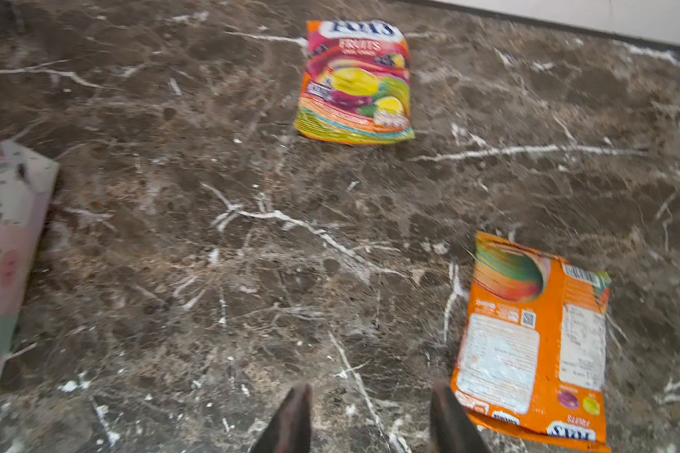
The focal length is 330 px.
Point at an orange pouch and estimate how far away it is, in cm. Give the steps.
Location: (530, 363)
Edge pixels: (466, 329), (605, 354)
Size in pixels = √((605 − 466)² + (354 − 329)²) = 141 px
Real size ≈ 11.8 cm
Depth = focal length × real size / size in pixels = 330 × 11.8 / 141 = 27.6 cm
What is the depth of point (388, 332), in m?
0.31
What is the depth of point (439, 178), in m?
0.36
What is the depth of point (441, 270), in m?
0.33
